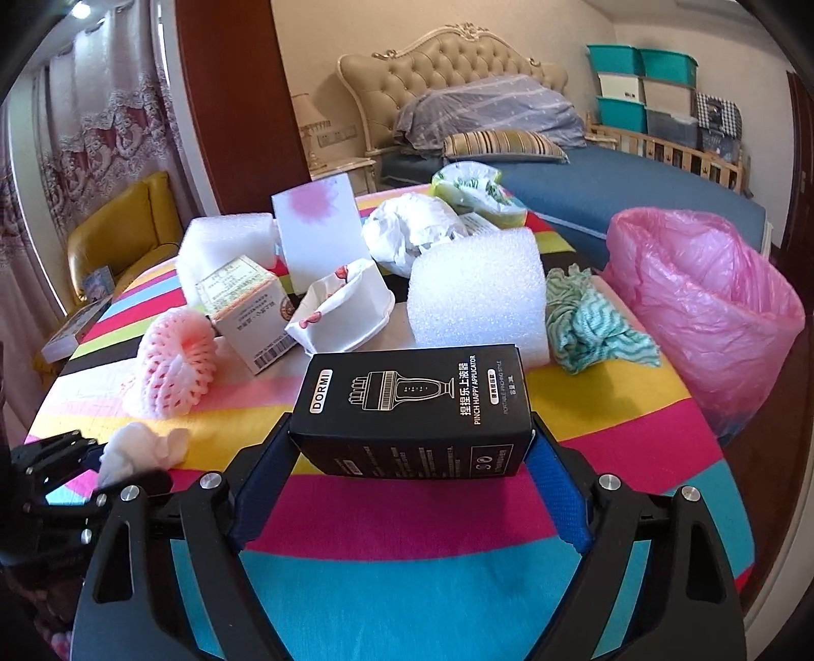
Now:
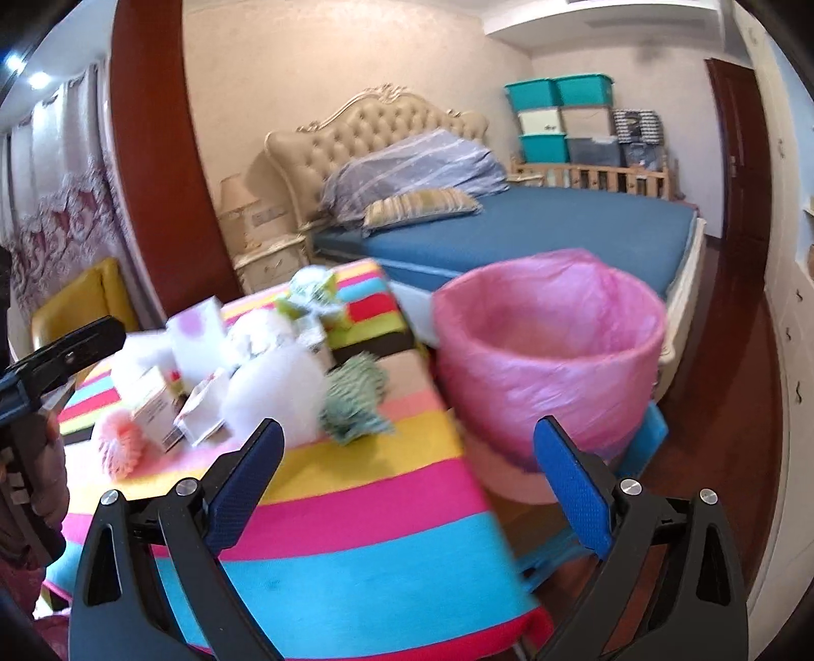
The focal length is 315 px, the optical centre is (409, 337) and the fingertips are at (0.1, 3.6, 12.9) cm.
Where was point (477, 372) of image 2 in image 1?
[685, 310]
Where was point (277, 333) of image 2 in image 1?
[449, 224]
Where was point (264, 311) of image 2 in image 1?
[424, 197]
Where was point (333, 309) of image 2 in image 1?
[515, 210]
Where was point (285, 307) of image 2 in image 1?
[448, 198]
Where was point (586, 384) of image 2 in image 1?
[772, 342]
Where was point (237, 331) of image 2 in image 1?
[388, 214]
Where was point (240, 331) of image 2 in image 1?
[393, 215]
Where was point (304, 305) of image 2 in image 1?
[478, 199]
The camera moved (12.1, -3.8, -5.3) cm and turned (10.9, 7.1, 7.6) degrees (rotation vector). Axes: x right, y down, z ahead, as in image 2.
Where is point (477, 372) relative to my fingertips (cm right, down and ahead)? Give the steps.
Match in image 1: (685, 310)
Lens distortion: too large to triangulate
Depth ~ 23.4 cm
Right of the camera ~ 5.2 cm
Down from the camera ~ 2.7 cm
From the fingertips = (right, down, depth) - fingertips = (5.2, 2.7, 23.4) - (0.1, 3.6, 12.9) = (5.1, -0.9, 10.5) cm
Would closing now pinch that exact spot? no
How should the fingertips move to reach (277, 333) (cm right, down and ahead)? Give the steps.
Match in image 1: (449, 224)
Lens distortion: too large to triangulate
Depth ~ 28.6 cm
Right of the camera ~ -12.7 cm
Down from the camera ~ -0.3 cm
From the fingertips = (right, down, depth) - fingertips = (-12.7, -0.3, 28.6) - (0.1, 3.6, 12.9) = (-12.8, -3.9, 15.7) cm
Would closing now pinch that exact spot? no
